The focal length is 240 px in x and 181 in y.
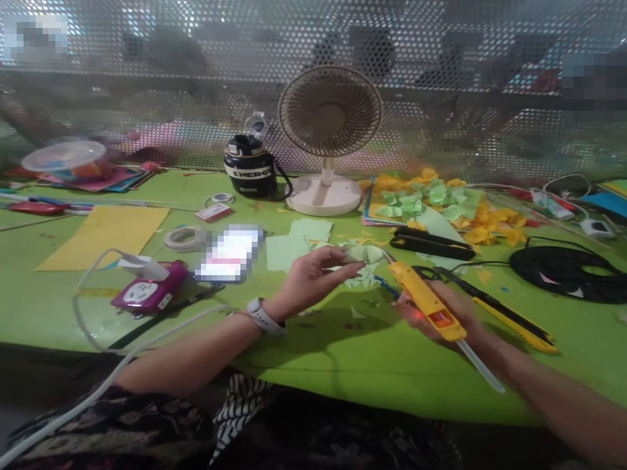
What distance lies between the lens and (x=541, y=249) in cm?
44.4

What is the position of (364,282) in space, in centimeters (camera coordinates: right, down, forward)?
(8.9, 10.6, 39.9)

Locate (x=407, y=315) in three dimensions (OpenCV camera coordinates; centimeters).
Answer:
(10.1, 11.3, 24.5)

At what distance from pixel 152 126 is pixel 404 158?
36.71 inches

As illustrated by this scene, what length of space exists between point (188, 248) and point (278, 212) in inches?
8.39

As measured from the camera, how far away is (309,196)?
56.3cm

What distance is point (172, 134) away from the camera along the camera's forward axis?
837mm

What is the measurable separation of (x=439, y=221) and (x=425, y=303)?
1.113ft

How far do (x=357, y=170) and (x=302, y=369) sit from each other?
0.626 meters

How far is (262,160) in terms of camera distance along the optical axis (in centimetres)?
54.0

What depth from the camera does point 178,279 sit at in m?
0.397

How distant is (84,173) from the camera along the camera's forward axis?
63.5cm

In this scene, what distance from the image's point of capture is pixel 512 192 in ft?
2.057

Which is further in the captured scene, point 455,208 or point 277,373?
point 455,208

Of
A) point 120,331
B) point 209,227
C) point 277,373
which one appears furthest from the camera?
point 209,227

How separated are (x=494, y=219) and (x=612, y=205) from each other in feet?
0.974

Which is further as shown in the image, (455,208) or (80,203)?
(80,203)

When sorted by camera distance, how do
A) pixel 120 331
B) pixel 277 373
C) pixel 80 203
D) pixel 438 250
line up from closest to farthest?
pixel 277 373
pixel 120 331
pixel 438 250
pixel 80 203

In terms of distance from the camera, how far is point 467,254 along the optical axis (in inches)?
17.18

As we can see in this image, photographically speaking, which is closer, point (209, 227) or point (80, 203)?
point (209, 227)

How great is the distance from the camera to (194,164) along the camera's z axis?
2.390ft

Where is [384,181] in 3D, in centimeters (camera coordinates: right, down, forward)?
(18.9, -18.6, 60.7)

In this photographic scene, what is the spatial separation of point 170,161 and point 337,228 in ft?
1.946
